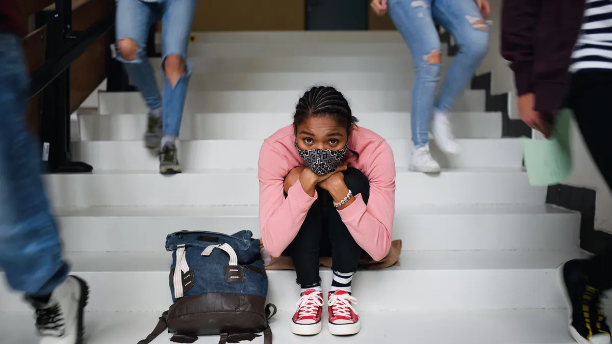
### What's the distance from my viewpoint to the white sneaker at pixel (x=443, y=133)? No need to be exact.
277 centimetres

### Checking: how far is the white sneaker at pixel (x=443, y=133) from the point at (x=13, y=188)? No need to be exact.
169 centimetres

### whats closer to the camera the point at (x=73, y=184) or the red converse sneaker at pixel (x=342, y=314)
The red converse sneaker at pixel (x=342, y=314)

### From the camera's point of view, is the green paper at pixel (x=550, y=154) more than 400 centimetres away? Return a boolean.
False

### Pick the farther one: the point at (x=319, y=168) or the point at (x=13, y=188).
The point at (x=319, y=168)

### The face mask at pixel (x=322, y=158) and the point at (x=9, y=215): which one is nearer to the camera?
The point at (x=9, y=215)

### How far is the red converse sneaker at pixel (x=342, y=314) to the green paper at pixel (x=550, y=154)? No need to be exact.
78 centimetres

